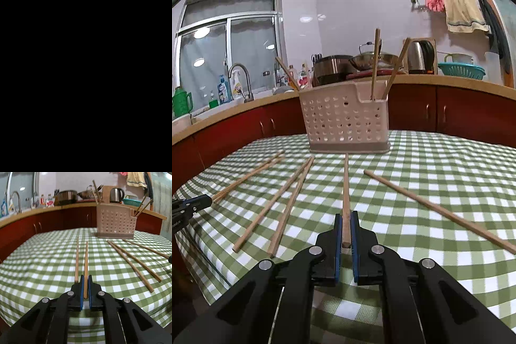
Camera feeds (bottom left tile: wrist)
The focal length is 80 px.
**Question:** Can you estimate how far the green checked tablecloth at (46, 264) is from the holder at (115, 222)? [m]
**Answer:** Roughly 0.293 m.

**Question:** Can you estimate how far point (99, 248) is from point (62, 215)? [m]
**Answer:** Roughly 0.803 m.

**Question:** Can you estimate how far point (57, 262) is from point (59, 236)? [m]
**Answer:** Roughly 0.232 m.

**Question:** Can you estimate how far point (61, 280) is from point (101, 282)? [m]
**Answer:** Roughly 0.079 m.

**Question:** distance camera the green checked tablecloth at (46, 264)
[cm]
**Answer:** Roughly 19.4 cm.

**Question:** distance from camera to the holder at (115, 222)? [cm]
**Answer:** Roughly 29.6 cm.

